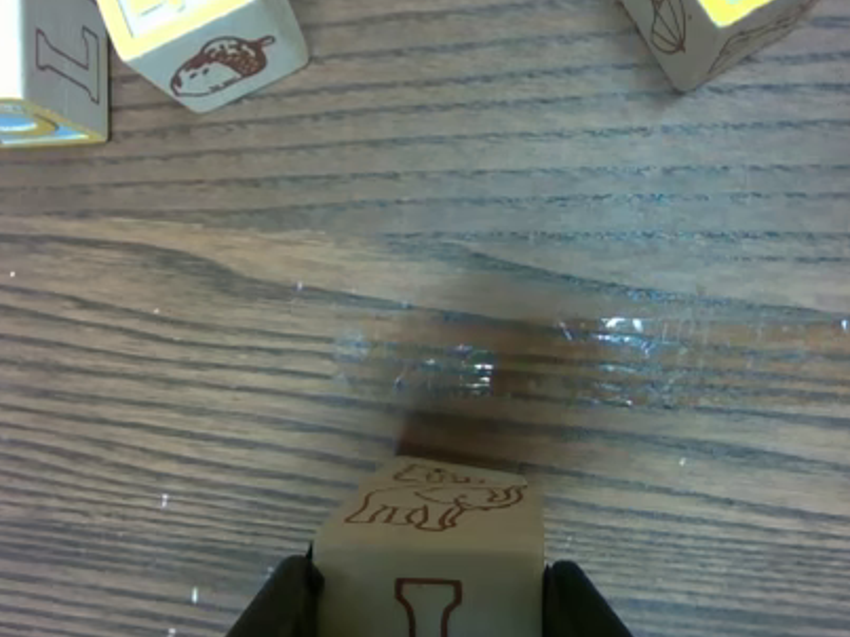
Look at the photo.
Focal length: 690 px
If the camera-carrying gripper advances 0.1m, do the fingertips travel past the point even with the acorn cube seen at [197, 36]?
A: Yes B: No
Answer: A: Yes
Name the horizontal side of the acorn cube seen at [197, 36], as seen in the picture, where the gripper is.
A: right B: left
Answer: A: right
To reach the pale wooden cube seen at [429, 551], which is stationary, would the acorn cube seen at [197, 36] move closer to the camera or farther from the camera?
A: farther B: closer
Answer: B: closer
